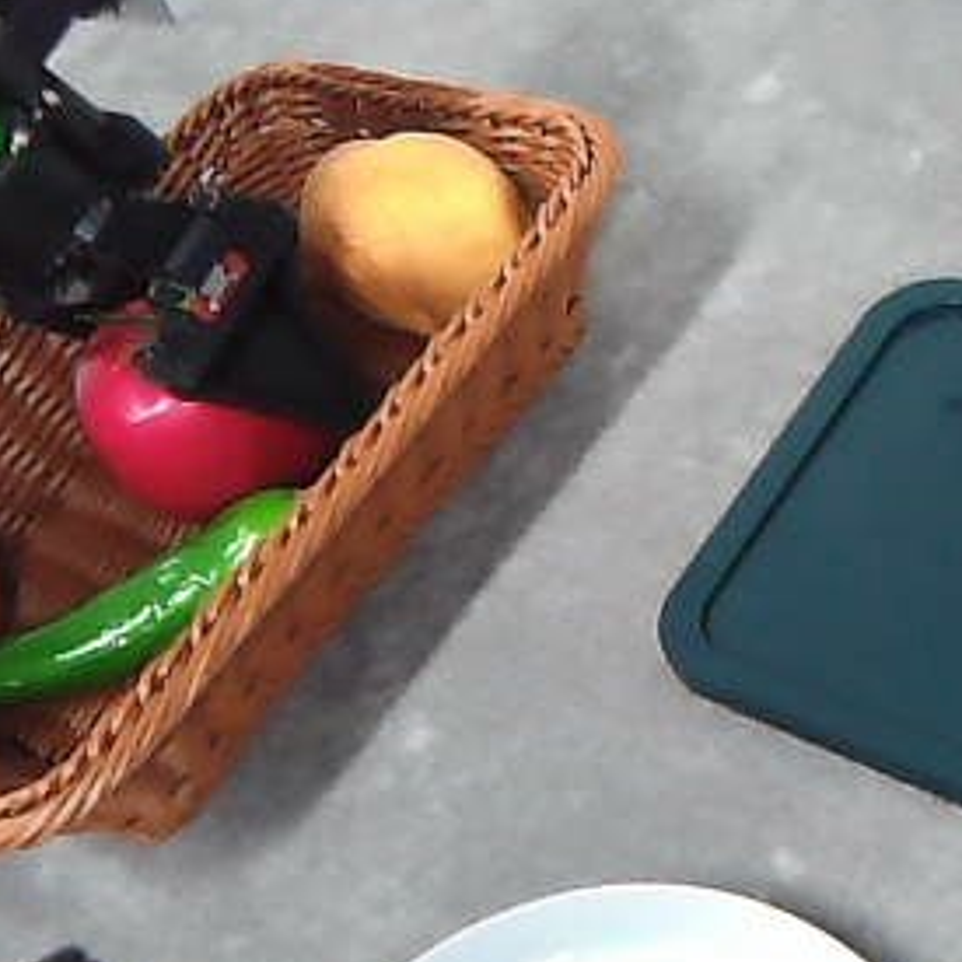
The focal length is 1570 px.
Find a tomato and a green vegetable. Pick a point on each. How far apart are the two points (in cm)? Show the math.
Tomato: at (187, 456), depth ≈ 47.1 cm
Green vegetable: at (85, 648), depth ≈ 47.0 cm
Difference in the image plane ≈ 6.5 cm
Depth difference = 47.1 - 47.0 = 0.1 cm
Straight-line distance = sqrt(difference in the image plane^2 + depth difference^2) = sqrt(6.5^2 + 0.1^2) = 6.5 cm
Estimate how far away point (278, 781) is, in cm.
46.6
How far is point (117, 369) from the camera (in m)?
0.470
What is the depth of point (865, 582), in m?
0.439
